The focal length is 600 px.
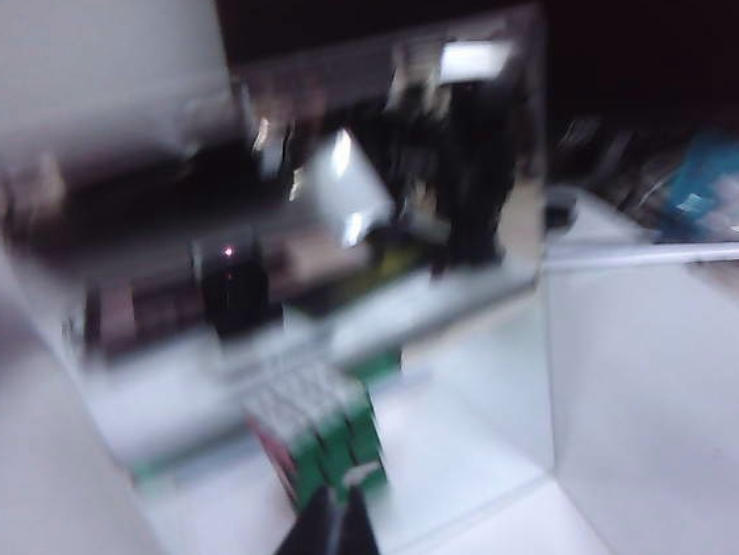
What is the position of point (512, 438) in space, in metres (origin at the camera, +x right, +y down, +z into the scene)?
(0.088, 0.099, 0.364)

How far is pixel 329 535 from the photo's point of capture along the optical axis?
0.299 ft

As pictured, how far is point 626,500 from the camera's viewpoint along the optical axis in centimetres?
32.1

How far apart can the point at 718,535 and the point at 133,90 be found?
1.645 ft

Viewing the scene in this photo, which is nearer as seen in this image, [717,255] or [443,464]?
[443,464]

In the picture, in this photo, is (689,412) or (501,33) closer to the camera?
(689,412)

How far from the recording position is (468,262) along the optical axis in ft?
1.615

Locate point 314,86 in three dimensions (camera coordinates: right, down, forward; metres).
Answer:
(-0.041, -0.144, 0.448)

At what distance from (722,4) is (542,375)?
29.7cm

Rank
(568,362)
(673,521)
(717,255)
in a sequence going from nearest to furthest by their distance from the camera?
(673,521), (568,362), (717,255)

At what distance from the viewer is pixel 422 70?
0.442 meters

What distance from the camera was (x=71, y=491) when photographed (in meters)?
0.391

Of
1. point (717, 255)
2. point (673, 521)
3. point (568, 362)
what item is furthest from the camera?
point (717, 255)

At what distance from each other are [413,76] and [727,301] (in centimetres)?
28.4

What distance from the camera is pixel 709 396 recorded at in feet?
1.198

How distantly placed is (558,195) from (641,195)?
86 millimetres

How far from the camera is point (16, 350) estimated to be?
0.513 meters

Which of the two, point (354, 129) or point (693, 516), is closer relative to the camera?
point (693, 516)

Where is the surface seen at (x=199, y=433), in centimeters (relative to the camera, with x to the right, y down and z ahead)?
(-11.4, 10.5, 41.1)

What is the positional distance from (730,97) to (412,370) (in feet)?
1.084

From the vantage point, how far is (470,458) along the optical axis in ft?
1.174

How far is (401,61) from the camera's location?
438mm

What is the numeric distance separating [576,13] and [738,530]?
34.2cm
